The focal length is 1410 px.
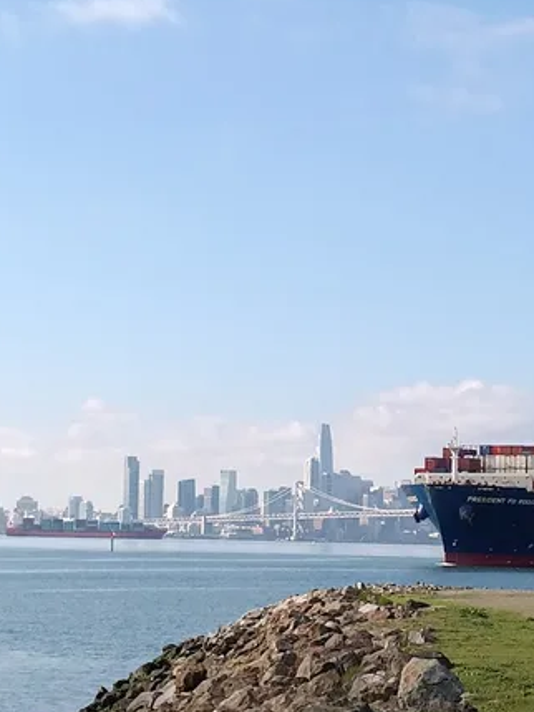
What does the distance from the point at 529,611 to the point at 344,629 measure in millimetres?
7157

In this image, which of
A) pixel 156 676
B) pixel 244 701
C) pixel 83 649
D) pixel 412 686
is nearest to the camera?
pixel 412 686

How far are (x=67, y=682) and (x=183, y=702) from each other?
17.1 meters

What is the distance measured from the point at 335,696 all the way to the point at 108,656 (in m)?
29.1

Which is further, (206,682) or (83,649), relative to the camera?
(83,649)

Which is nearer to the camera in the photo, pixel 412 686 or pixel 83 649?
pixel 412 686

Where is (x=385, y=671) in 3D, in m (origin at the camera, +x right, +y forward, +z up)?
(1.34, 15.86, -3.57)

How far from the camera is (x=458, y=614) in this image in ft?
86.5

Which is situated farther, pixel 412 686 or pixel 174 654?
pixel 174 654

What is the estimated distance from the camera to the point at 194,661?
2969 centimetres

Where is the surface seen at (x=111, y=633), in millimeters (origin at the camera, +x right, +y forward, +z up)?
(-5829, 52774, -10418)

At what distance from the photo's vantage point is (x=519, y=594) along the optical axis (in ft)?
124

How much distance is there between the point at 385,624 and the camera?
24992 mm

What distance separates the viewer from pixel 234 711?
1645cm

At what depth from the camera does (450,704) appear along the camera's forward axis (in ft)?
44.3

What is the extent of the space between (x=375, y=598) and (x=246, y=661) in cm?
918

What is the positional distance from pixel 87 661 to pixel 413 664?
29.3m

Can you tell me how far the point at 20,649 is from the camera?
45.9m

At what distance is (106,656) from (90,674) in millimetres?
4958

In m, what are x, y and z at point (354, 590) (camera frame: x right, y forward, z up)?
(2.40, 38.68, -6.46)

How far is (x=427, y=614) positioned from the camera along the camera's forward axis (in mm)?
26523

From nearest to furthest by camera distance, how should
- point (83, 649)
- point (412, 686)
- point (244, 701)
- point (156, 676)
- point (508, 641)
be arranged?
point (412, 686), point (244, 701), point (508, 641), point (156, 676), point (83, 649)

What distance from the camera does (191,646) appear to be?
121 ft
